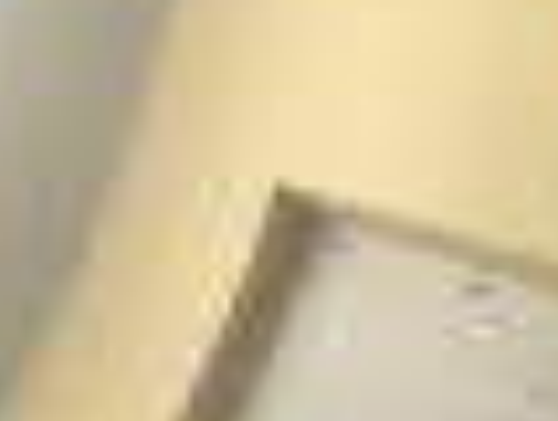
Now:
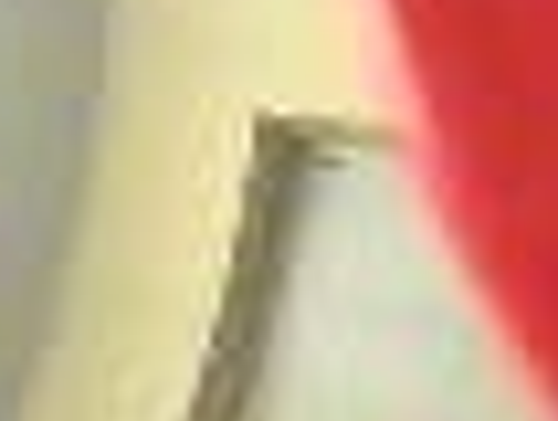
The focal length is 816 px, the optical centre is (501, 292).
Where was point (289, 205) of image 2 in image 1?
[286, 281]
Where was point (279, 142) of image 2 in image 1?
[290, 215]
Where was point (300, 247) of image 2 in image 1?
[286, 325]
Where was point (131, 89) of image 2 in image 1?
[158, 139]
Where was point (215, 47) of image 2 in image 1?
[249, 113]
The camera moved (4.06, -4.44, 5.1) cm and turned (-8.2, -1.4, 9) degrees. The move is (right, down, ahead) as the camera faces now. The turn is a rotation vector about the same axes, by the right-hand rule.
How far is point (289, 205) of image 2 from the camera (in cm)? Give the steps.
Same point in image 1: (286, 281)
Lens distortion: small
Without the rotation = (286, 281) rotated by (8.2, 1.4, -9) degrees = (297, 197)
Parallax in x = 297 - 289 = 8 px, too small to triangulate
Estimated depth ≈ 371.1 cm
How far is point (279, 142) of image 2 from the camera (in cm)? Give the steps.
Same point in image 1: (290, 215)
Lens distortion: too large to triangulate
Estimated depth ≈ 368.7 cm
